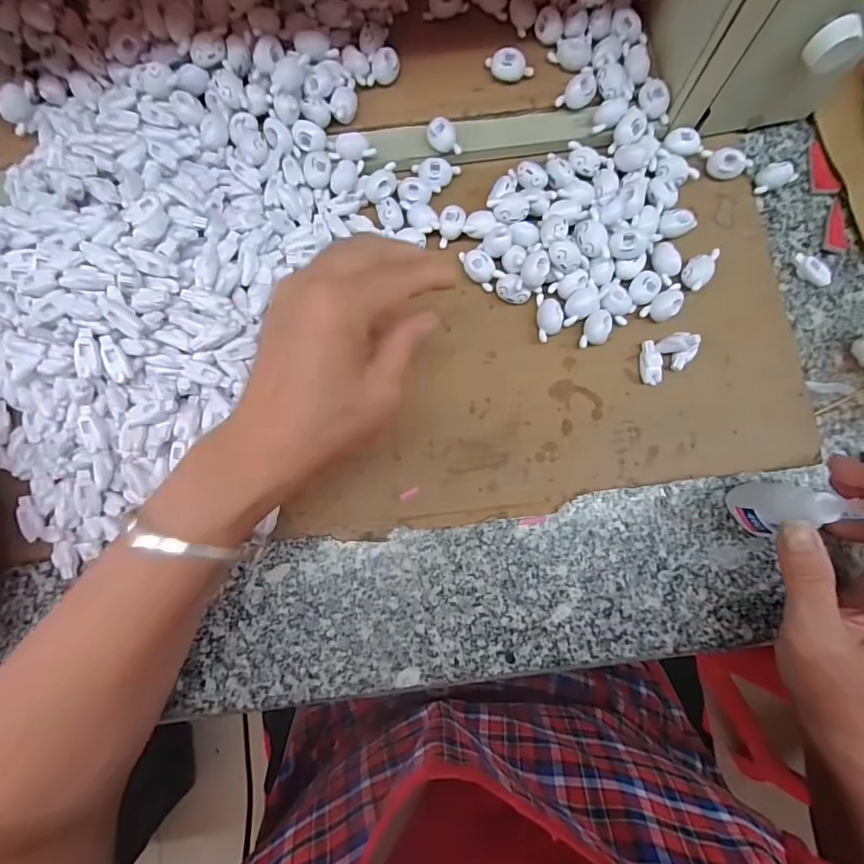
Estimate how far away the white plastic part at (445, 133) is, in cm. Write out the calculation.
Opposite edges: (443, 116), (443, 155)
Actual size ≈ 2.7 cm
Size in the image = 155 − 116 = 39 px
Focal length ≈ 450 px
Distance = focal length × actual size / size in the image = 450 × 2.7 / 39 = 31.2 cm
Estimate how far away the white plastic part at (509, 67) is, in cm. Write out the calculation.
Opposite edges: (498, 49), (518, 81)
Actual size ≈ 2.7 cm
Size in the image = √((518 − 498)² + (81 − 49)²) = 38 px
Distance = focal length × actual size / size in the image = 450 × 2.7 / 38 = 32.0 cm
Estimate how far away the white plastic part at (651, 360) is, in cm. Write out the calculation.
Opposite edges: (651, 340), (651, 386)
Actual size ≈ 3.1 cm
Size in the image = 386 − 340 = 46 px
Distance = focal length × actual size / size in the image = 450 × 3.1 / 46 = 30.3 cm
